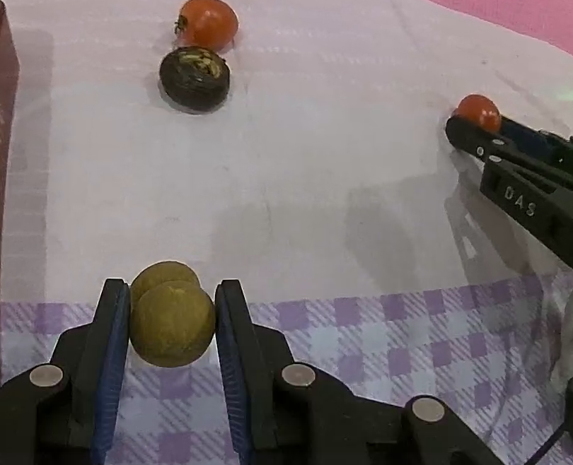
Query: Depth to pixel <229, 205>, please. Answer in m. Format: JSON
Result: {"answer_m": 0.199}
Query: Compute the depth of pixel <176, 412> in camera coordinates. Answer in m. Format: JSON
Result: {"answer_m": 0.157}
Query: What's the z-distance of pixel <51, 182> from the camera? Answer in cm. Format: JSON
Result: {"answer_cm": 17.6}
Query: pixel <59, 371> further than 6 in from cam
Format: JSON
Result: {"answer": false}
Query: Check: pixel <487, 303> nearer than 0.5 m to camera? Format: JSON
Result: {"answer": true}
